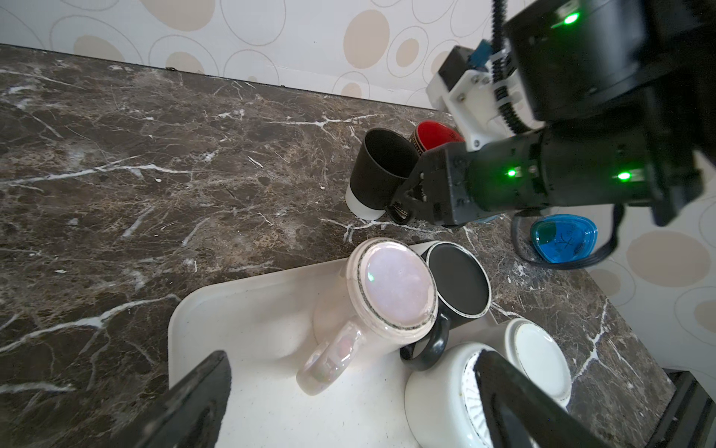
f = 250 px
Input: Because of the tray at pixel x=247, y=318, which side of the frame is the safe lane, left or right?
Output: right
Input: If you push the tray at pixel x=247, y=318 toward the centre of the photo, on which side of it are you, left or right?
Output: left
